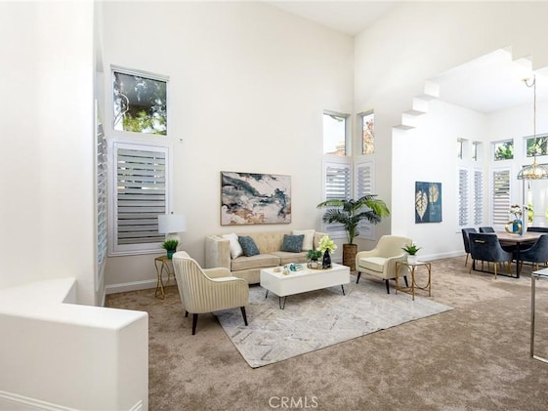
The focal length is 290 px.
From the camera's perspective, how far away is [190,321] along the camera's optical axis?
3637 mm

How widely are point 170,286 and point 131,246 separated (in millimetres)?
972

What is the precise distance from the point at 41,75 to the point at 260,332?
335 cm

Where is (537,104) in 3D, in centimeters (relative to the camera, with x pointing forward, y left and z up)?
(767, -699, 267)

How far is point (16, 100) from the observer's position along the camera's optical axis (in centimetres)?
263

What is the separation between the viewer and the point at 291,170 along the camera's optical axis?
6586 millimetres

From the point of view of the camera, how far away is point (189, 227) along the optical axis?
5.48 meters

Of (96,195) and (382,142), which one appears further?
(382,142)

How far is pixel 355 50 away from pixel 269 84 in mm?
2830

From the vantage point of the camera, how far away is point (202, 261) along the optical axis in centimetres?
561

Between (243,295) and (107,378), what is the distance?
179 cm

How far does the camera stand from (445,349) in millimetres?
2903

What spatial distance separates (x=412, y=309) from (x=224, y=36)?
591 cm

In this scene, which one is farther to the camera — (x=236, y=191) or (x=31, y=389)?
(x=236, y=191)

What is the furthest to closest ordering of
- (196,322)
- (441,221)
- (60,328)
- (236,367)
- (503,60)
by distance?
(441,221)
(503,60)
(196,322)
(236,367)
(60,328)

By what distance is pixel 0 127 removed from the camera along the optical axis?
256cm

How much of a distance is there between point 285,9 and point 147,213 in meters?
5.31

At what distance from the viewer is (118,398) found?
178cm

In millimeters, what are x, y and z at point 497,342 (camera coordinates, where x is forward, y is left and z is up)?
(3076, -2376, -1451)

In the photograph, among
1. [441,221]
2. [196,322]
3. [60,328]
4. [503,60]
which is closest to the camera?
[60,328]

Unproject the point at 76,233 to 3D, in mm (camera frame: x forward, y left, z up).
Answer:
(2824, 1895, -272)

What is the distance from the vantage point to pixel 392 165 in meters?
6.53

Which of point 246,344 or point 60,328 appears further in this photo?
point 246,344
